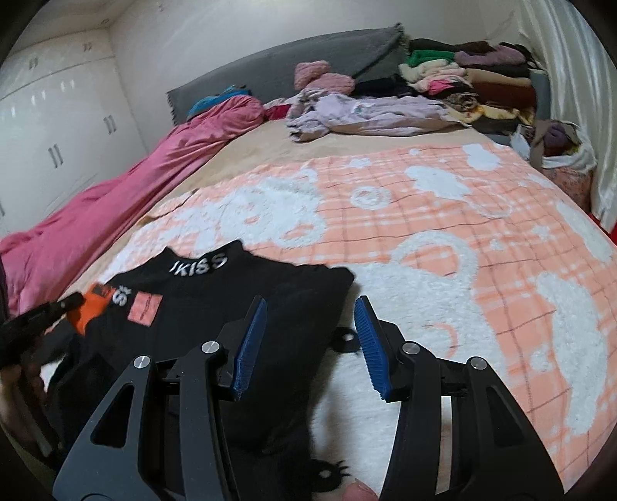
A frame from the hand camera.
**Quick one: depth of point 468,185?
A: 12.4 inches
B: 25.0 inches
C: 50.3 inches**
A: 12.4 inches

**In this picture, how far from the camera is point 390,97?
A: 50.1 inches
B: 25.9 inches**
A: 50.1 inches

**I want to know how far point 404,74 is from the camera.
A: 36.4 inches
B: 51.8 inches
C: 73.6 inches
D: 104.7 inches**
B: 51.8 inches

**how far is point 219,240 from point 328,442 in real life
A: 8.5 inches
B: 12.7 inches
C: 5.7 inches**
B: 12.7 inches

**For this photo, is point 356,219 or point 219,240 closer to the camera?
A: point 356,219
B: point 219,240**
A: point 356,219

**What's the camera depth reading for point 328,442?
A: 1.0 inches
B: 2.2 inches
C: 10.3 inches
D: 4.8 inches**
D: 4.8 inches

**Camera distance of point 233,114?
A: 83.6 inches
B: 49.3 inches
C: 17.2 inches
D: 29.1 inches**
B: 49.3 inches

